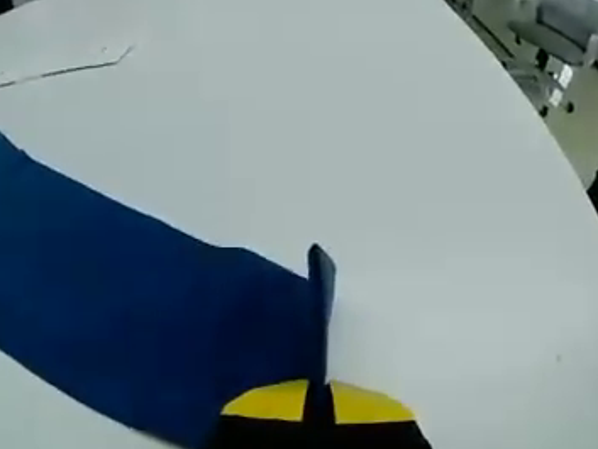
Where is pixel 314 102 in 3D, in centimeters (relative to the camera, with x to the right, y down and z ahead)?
(1.2, -10.2, 28.7)

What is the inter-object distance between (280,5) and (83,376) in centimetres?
51.6

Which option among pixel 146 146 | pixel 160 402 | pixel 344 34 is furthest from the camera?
pixel 344 34

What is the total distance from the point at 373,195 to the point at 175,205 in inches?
4.89

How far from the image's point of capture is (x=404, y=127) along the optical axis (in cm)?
26.8

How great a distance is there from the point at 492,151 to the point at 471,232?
96 mm

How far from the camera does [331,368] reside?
154mm

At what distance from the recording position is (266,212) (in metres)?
0.211

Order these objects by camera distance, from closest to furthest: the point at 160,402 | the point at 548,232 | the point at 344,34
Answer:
the point at 160,402 < the point at 548,232 < the point at 344,34

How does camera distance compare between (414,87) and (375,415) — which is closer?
(375,415)

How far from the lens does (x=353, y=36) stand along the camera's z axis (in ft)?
1.265

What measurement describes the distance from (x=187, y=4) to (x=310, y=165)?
445mm

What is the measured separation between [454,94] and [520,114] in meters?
0.074

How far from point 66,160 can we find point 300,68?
23.0 centimetres

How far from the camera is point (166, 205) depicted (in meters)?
0.214

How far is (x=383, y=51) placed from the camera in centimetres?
36.0

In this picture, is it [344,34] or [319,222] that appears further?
[344,34]

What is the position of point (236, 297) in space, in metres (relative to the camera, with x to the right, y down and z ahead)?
(-0.030, 0.035, 0.169)

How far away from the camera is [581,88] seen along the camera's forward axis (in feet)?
6.969

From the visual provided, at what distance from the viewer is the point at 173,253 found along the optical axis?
18.3cm

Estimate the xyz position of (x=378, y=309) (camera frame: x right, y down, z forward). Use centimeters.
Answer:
(4.0, 4.3, 17.3)

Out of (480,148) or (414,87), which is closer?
(480,148)

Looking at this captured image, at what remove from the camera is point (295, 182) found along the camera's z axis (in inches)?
8.95
